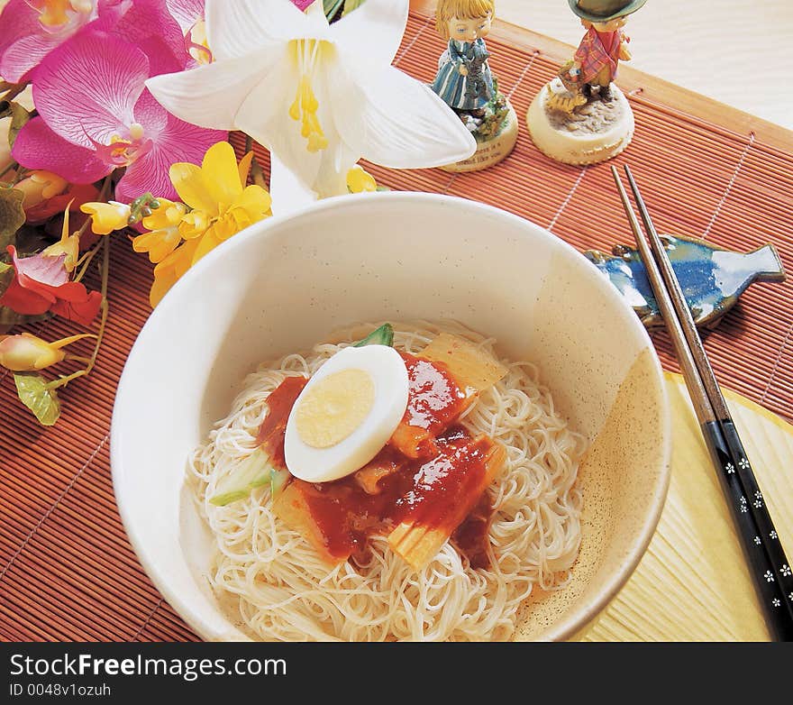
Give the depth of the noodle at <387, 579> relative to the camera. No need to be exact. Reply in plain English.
Somewhere near 414mm.

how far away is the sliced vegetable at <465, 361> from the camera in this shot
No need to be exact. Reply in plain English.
The sliced vegetable at <465, 361> sits about 454mm away.

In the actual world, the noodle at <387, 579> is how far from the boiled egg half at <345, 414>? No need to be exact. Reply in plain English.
Approximately 56mm.

